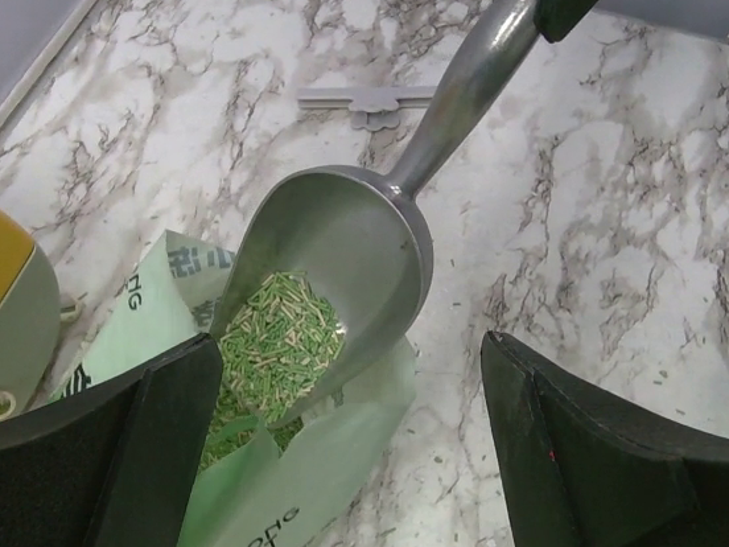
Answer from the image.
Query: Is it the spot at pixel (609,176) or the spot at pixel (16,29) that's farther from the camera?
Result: The spot at pixel (16,29)
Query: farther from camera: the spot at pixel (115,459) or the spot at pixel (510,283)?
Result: The spot at pixel (510,283)
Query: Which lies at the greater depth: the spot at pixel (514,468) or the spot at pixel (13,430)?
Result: The spot at pixel (514,468)
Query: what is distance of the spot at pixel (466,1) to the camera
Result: Around 0.523 m
